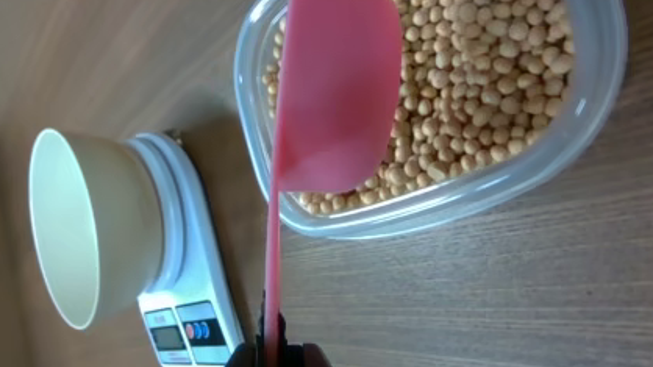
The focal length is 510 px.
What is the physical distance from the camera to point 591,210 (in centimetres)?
21.3

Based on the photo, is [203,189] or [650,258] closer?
[650,258]

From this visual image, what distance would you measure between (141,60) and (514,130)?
396mm

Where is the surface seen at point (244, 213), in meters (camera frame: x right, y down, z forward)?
(-0.064, 0.023, 0.385)

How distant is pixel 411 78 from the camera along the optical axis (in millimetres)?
212

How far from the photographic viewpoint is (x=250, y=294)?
0.393 m

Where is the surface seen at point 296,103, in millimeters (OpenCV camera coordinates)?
(-9, -21, 136)

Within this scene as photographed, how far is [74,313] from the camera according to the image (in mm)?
420

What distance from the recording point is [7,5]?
24.37 inches

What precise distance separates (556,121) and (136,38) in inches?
17.16

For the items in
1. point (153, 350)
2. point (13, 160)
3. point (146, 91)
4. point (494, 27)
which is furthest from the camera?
point (13, 160)

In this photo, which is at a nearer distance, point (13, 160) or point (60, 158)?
point (60, 158)

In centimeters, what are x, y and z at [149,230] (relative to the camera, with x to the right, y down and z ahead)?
(-13.8, 3.6, 38.1)

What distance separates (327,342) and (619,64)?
0.826ft

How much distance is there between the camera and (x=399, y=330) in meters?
0.291

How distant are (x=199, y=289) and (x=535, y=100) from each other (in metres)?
0.306

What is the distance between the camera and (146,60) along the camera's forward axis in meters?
0.475

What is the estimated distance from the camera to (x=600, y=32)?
0.137m

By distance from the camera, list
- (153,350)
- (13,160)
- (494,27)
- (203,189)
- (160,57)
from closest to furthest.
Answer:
(494,27) < (203,189) < (160,57) < (153,350) < (13,160)

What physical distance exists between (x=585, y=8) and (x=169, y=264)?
0.348 metres

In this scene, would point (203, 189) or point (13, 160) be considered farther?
point (13, 160)

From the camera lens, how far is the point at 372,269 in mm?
300

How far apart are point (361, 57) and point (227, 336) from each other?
12.07 inches
